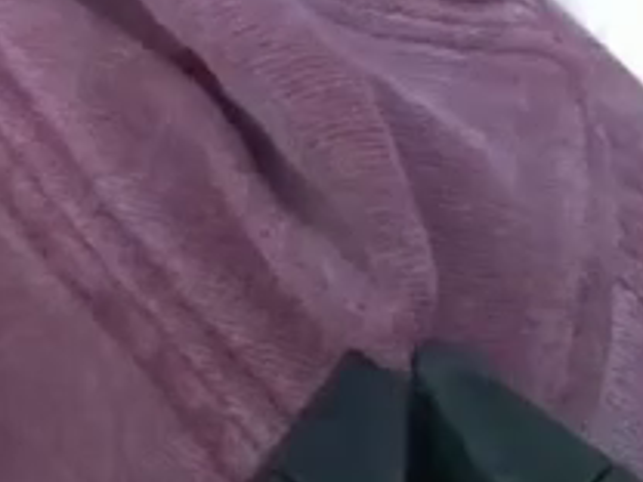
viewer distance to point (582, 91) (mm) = 134
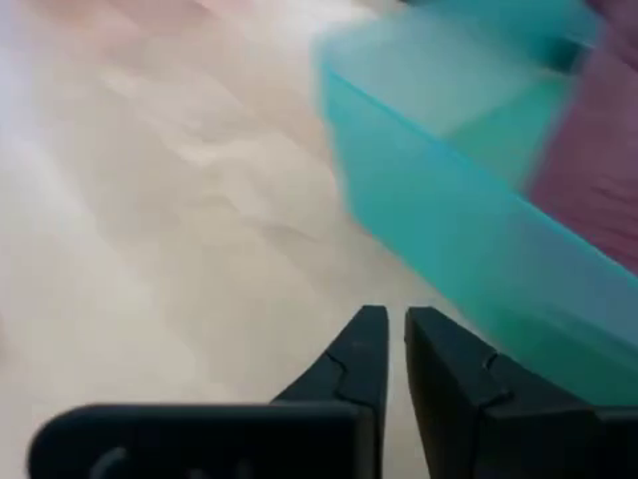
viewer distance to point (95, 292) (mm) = 167
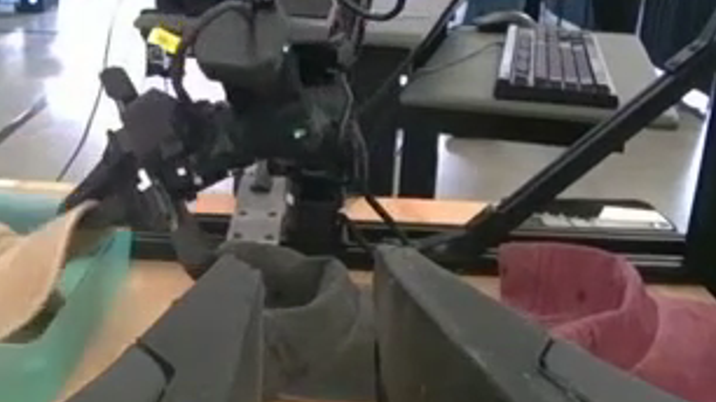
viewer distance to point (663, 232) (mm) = 798
